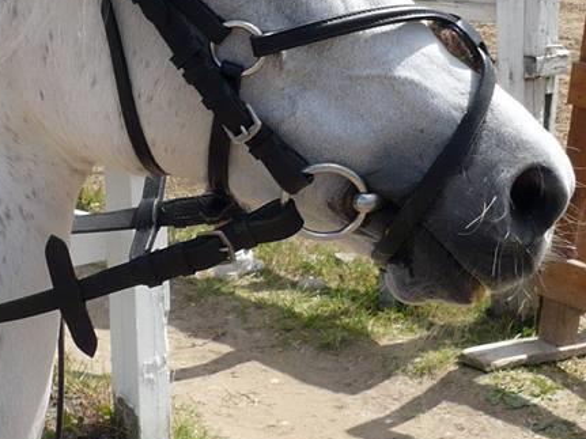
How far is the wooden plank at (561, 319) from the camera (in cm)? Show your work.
Endpoints: (557, 303), (557, 346)
True size ≈ 19.0 cm
Size in pixels = 346 − 303 = 43 px
Focal length ≈ 1260 px
Depth = focal length × true size ÷ size in pixels = 1260 × 19.0 ÷ 43 = 556.7 cm
